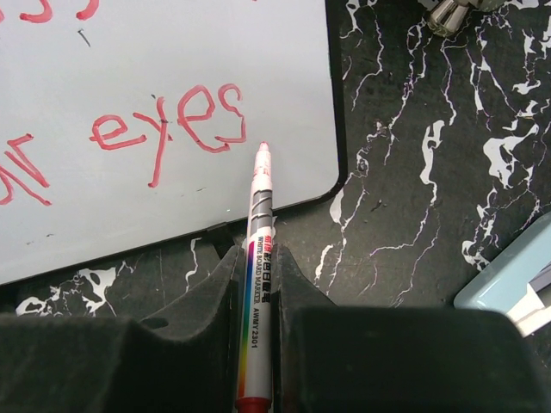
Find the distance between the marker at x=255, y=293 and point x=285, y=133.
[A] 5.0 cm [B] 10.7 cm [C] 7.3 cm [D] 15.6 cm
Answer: [B]
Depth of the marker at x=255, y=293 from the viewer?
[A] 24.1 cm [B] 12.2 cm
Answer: [B]
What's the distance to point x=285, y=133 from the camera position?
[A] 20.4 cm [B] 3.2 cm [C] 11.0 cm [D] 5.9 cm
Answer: [A]
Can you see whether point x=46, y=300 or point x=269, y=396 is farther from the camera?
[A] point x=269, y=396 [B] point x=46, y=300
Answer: [B]
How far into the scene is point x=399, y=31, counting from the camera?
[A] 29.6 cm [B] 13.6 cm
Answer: [A]
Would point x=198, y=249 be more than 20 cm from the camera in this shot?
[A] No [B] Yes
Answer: [B]
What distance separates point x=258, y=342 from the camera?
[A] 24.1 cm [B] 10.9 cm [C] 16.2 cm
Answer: [B]
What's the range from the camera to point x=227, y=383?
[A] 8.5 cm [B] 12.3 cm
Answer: [A]
